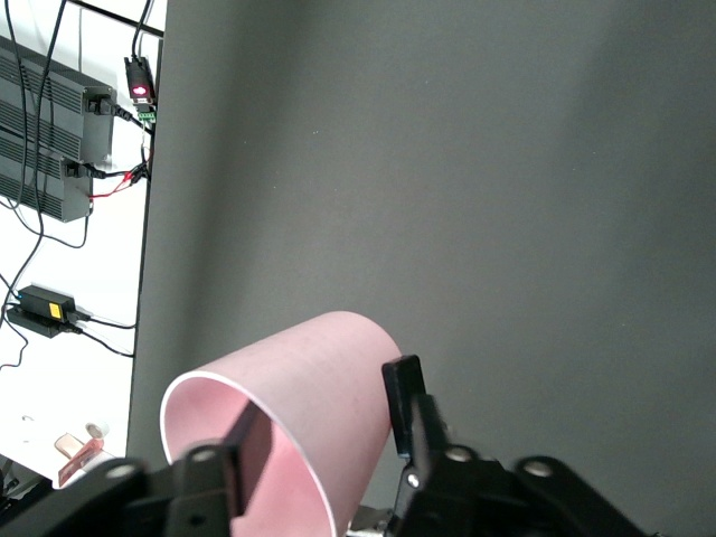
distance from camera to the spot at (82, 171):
0.685 m
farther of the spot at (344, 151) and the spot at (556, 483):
The spot at (344, 151)
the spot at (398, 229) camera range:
0.610 m
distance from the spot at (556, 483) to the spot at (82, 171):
0.791 m
